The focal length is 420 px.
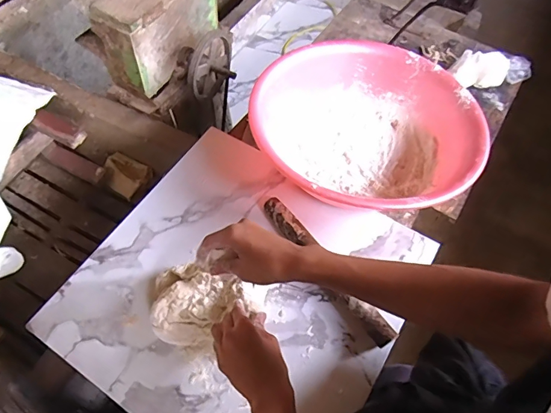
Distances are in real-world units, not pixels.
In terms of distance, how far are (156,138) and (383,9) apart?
27.09 inches

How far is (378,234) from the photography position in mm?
757

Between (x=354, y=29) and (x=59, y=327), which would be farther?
(x=354, y=29)

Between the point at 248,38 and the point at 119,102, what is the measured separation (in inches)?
49.65

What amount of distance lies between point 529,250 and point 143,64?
1.662 metres

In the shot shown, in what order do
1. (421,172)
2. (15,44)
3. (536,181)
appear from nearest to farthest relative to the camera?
(421,172) < (15,44) < (536,181)

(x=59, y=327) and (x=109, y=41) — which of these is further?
(x=109, y=41)

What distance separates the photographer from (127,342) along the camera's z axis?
64.5 cm

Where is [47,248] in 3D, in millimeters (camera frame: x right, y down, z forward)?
(-619, 115, 1121)

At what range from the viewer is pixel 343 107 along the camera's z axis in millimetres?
907

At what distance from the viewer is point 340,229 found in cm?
76.6

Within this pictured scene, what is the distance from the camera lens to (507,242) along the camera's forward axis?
1.806 metres

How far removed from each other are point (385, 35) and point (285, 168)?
591mm

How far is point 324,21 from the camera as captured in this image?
2.498 meters

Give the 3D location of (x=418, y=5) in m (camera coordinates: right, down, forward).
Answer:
(0.781, -1.106, 2.321)

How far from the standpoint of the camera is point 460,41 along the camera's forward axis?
105.0 centimetres

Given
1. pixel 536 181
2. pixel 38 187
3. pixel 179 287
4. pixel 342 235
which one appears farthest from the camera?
pixel 536 181

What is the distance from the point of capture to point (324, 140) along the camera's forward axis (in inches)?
34.05

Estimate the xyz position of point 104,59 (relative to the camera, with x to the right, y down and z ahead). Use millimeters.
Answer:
(-460, -396, 1101)

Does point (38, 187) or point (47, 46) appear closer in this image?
point (38, 187)

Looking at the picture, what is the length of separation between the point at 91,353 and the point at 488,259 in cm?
168.7

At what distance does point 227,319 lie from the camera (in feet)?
1.868

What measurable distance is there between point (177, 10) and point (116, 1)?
0.523ft
